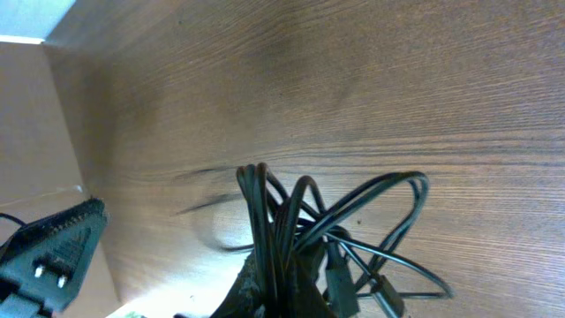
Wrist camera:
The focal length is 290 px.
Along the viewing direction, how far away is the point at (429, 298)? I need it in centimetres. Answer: 29.6cm
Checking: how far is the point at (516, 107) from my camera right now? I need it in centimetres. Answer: 22.2cm
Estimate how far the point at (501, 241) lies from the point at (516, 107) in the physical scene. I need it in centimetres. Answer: 11.6cm
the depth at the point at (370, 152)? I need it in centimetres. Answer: 30.1cm
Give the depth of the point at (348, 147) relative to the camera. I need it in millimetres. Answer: 316mm
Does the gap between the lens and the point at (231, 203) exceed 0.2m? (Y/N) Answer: Y
